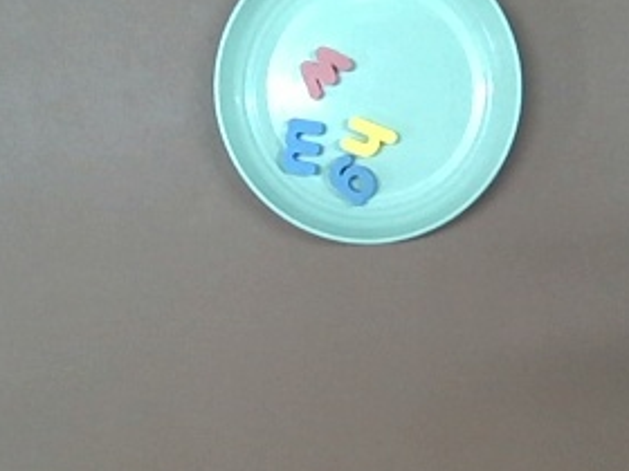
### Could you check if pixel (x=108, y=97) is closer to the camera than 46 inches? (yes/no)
yes

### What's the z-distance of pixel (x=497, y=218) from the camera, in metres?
~0.596 metres

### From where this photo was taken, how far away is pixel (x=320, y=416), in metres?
~0.624 metres

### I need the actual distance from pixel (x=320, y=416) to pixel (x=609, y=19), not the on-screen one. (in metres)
~0.340 metres

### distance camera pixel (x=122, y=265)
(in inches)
~24.7 inches

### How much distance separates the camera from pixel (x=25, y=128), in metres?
~0.625 metres

